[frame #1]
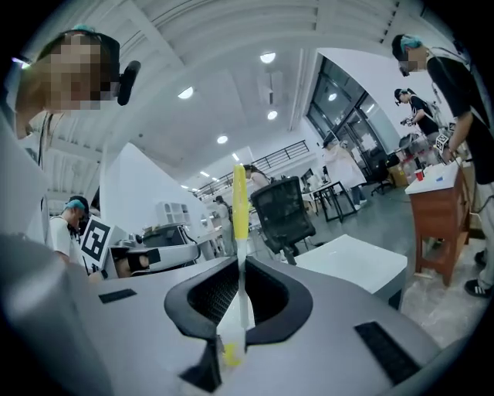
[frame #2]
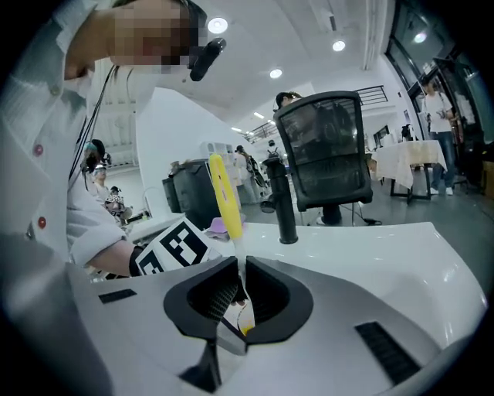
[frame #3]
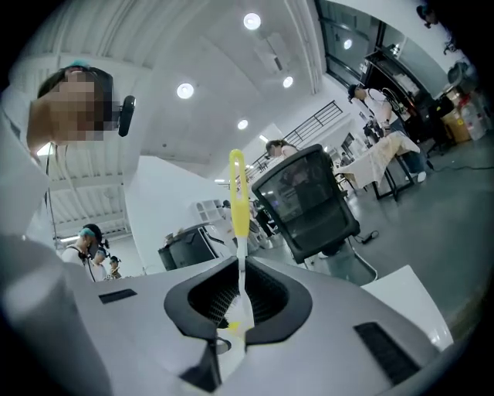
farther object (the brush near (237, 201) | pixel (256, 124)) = pixel (256, 124)
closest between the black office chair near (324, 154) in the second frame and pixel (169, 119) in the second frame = the black office chair near (324, 154) in the second frame
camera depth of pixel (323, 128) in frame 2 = 0.49 metres
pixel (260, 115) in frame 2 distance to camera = 5.37 metres
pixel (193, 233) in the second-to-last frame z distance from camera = 0.15 metres
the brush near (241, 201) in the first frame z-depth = 0.11 metres
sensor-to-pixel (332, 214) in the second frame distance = 1.07 metres
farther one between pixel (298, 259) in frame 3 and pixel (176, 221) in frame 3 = pixel (176, 221) in frame 3
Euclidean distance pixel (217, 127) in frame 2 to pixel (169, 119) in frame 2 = 1.52 metres
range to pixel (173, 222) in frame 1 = 2.65 metres
